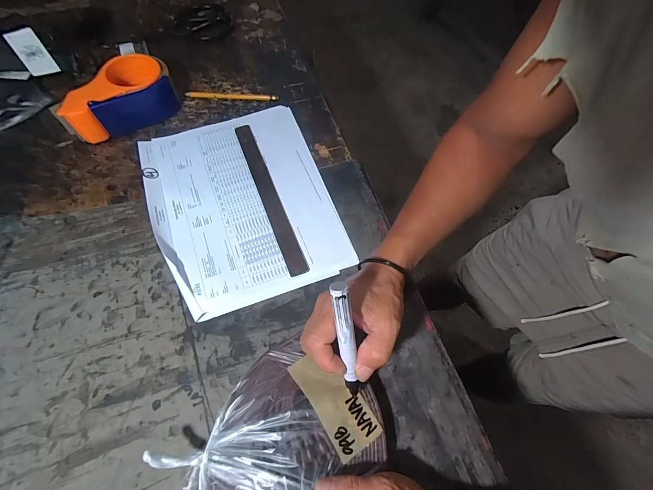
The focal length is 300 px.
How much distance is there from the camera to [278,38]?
57.6 cm

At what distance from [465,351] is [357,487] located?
94.7 cm

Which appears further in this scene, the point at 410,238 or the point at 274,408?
the point at 410,238

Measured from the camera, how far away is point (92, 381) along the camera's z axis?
12.42 inches

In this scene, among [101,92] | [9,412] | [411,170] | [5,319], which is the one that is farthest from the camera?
[411,170]

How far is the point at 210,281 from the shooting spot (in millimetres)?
359

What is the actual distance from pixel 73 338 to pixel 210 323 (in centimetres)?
14.8

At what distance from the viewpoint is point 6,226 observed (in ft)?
1.267

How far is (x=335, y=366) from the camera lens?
25.2 centimetres

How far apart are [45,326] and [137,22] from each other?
57.8 cm

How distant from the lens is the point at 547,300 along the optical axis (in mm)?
505

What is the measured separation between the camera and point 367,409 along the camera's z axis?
0.295 meters

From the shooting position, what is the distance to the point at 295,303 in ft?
1.184

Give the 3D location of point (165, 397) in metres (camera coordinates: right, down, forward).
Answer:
(-0.168, 0.159, 0.312)

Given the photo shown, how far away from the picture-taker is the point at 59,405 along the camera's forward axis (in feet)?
0.995

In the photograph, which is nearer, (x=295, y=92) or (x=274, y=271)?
(x=274, y=271)

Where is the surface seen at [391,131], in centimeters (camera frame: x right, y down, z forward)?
(34.1, -59.3, 156.0)

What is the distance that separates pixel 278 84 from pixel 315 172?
19.9 cm

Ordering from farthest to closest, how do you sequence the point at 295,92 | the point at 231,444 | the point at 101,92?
the point at 295,92
the point at 101,92
the point at 231,444

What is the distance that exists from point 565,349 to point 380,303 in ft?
1.340

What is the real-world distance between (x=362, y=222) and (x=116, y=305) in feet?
1.048

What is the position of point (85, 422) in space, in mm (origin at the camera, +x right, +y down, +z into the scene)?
(-241, 177, 299)
